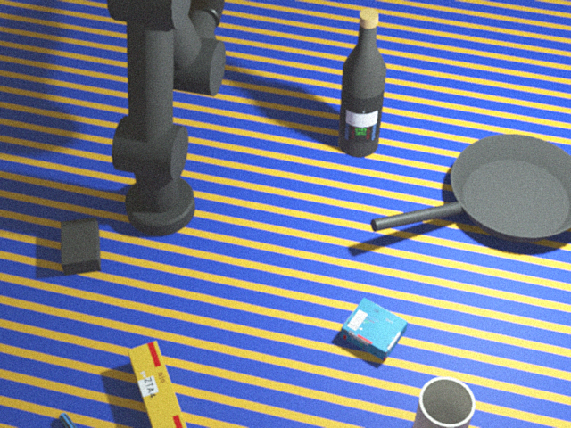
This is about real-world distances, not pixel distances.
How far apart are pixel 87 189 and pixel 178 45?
0.373 metres

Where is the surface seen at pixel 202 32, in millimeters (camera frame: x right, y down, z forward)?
(-136, -299, 1501)

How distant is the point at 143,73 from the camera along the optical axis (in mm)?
1381

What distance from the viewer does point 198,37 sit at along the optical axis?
1448 mm

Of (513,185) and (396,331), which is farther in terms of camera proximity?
(513,185)

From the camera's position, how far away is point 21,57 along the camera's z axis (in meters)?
1.869

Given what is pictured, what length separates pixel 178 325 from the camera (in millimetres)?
1459

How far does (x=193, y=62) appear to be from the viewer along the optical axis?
1.445 metres

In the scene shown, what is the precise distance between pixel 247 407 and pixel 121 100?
71.3 cm

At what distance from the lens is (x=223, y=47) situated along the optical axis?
4.911 ft

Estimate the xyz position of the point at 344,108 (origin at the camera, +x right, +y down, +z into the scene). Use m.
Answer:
(0.105, -0.187, 1.613)

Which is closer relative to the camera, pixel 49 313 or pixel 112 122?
pixel 49 313

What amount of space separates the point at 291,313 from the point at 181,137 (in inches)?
13.17

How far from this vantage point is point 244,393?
1.382 m

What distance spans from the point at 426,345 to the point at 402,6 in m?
0.845

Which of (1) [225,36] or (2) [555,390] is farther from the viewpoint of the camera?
(1) [225,36]

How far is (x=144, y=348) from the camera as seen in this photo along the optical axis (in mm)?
1390
